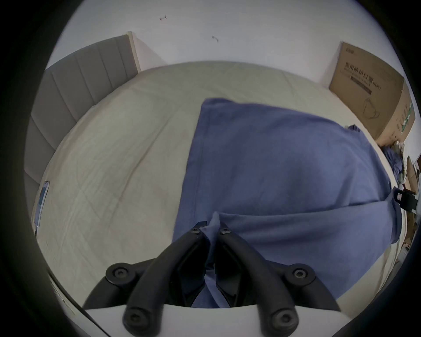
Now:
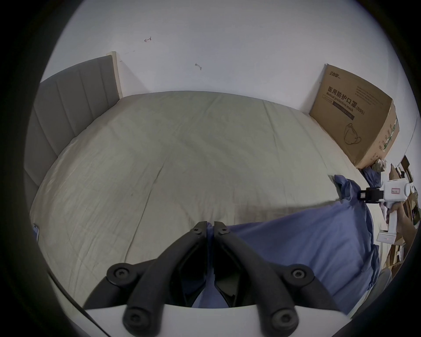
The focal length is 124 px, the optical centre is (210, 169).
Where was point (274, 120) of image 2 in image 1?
[292, 83]
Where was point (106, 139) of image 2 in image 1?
[127, 96]
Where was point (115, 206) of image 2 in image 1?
[132, 133]
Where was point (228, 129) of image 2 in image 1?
[247, 82]
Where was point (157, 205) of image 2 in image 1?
[175, 126]
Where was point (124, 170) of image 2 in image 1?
[145, 109]
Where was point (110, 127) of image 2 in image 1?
[131, 89]
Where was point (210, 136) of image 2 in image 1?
[229, 85]
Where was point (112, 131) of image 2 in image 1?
[133, 90]
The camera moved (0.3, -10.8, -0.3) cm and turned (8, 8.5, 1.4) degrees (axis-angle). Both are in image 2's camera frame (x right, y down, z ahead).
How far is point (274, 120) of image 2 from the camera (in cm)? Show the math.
Same point in image 1: (292, 83)
Lens distortion: too large to triangulate
Depth ≈ 48.9 cm
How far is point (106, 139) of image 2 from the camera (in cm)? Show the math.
Same point in image 1: (127, 96)
Lens distortion: too large to triangulate
Depth ≈ 31.9 cm
